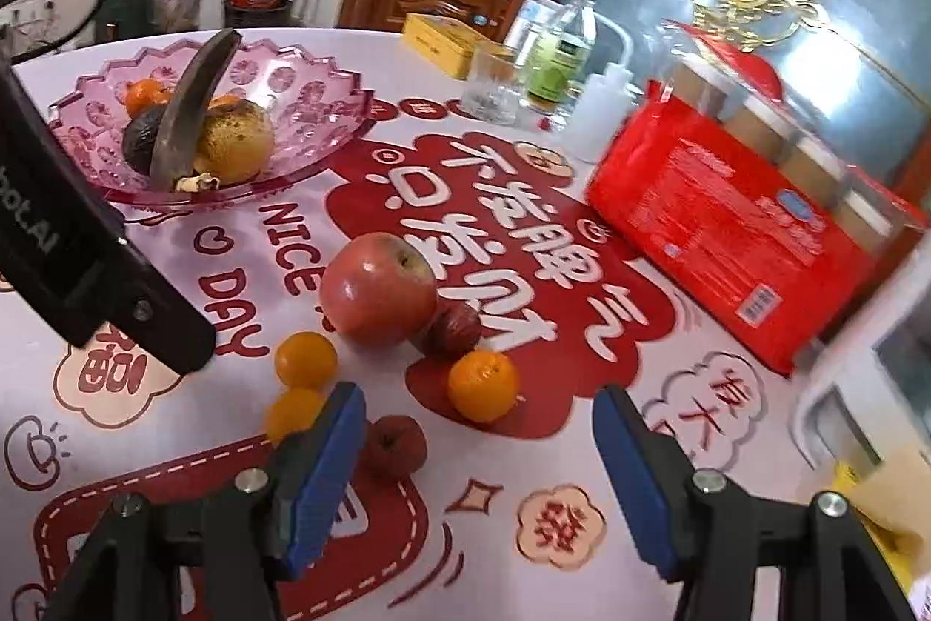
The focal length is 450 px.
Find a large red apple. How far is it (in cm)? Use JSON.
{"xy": [375, 287], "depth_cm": 23.7}
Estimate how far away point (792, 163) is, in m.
0.324
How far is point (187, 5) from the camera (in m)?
1.252
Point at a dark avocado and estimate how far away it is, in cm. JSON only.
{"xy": [141, 130], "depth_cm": 25.4}
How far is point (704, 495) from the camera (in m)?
0.068
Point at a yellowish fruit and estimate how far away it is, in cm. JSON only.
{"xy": [306, 358], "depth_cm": 21.6}
